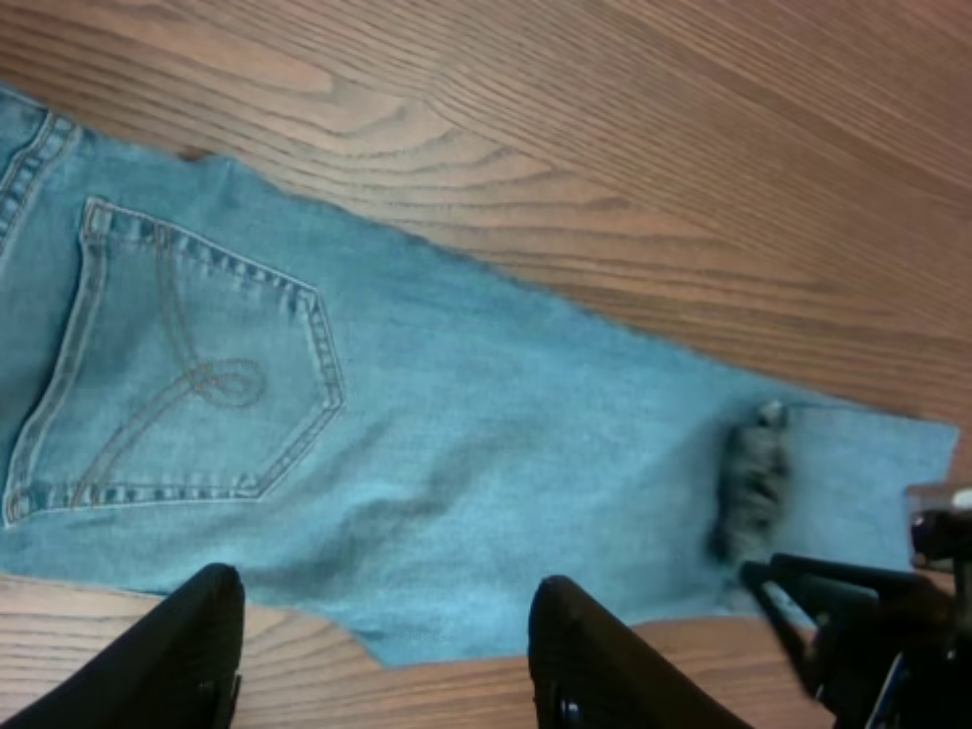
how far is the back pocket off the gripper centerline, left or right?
left by 0.093 meters
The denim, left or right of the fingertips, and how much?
left by 0.122 meters
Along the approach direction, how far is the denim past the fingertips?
0.190 meters
